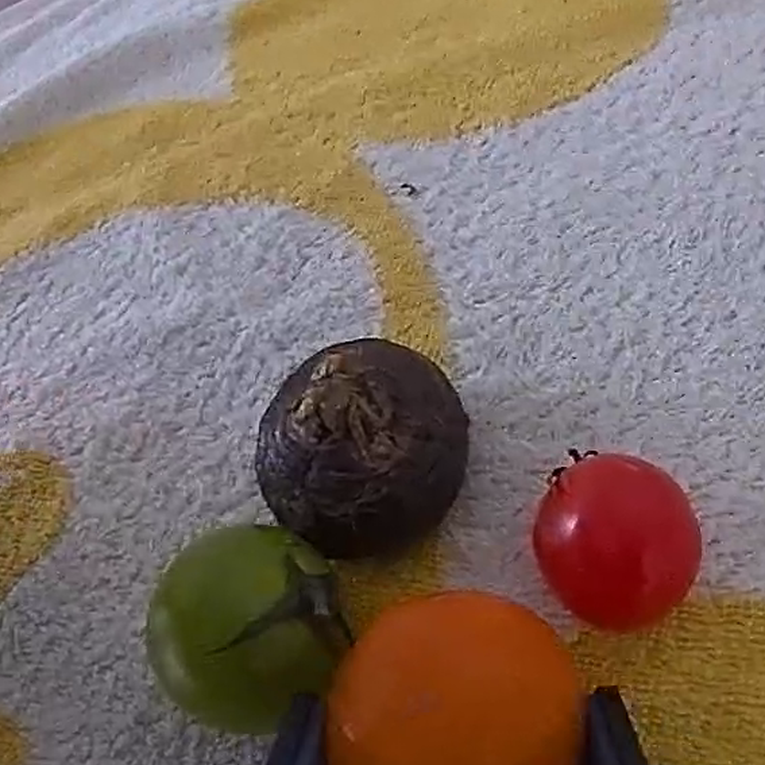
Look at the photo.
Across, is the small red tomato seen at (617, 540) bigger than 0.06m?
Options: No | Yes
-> No
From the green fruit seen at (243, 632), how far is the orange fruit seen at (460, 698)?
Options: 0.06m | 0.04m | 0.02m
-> 0.04m
